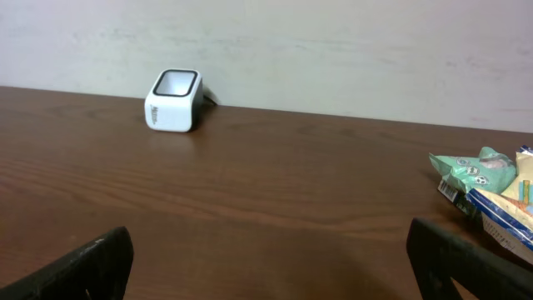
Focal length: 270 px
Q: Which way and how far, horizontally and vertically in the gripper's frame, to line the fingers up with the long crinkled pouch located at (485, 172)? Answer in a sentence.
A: Move 11.1 inches to the right and 3.9 inches down.
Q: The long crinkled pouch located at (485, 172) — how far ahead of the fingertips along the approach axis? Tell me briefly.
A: About 9.0 inches along the axis.
